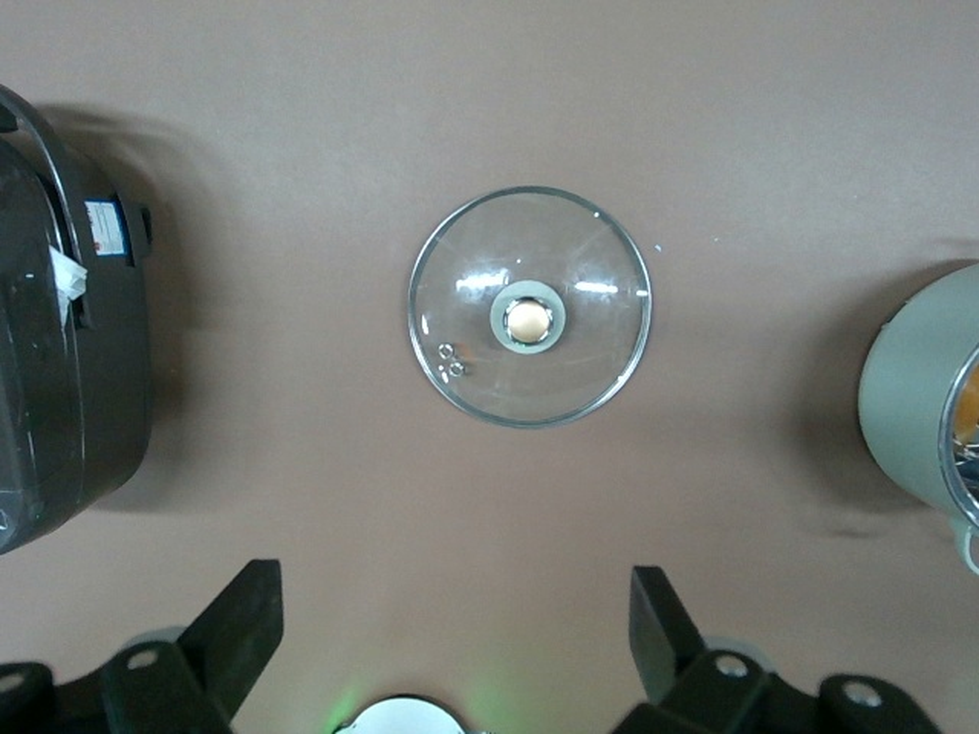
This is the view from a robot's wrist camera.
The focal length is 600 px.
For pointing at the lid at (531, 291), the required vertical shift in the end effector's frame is up.
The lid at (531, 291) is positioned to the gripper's right.
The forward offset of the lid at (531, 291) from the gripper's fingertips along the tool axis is 0.405 metres.
